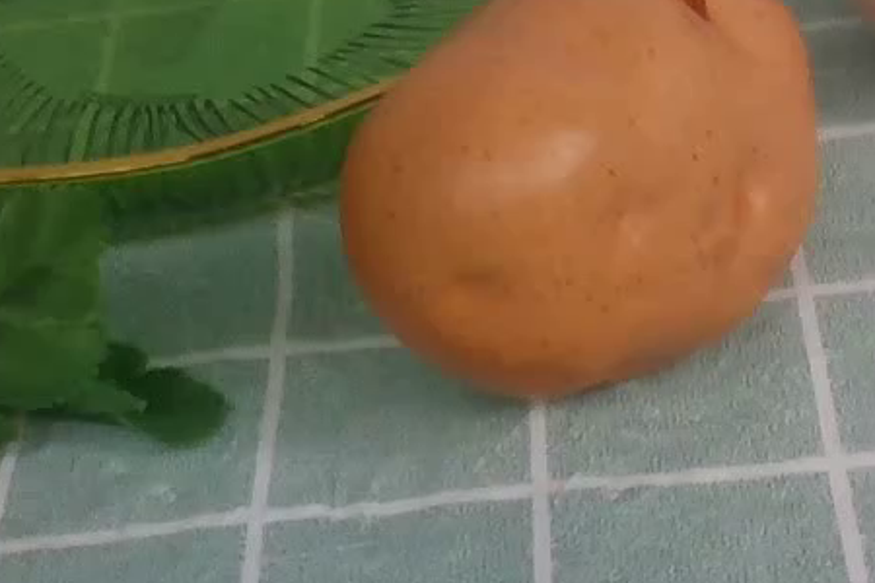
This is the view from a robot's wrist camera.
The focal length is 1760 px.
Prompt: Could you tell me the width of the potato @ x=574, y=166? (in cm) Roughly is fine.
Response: 9 cm

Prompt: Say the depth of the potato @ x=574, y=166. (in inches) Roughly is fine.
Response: 10 in

